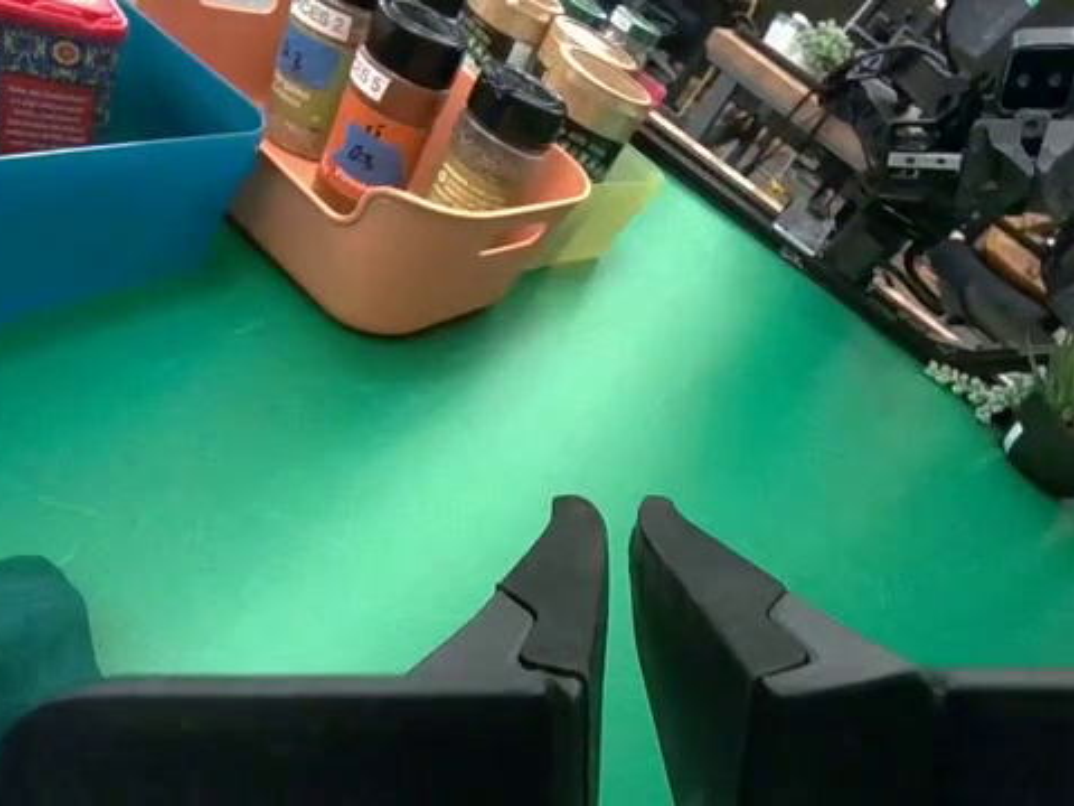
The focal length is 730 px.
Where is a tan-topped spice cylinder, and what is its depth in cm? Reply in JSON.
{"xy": [607, 99], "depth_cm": 40.4}
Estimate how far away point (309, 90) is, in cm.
38.2
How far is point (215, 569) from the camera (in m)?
0.211
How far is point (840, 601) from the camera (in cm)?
37.2
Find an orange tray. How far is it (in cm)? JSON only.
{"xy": [401, 265], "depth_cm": 29.9}
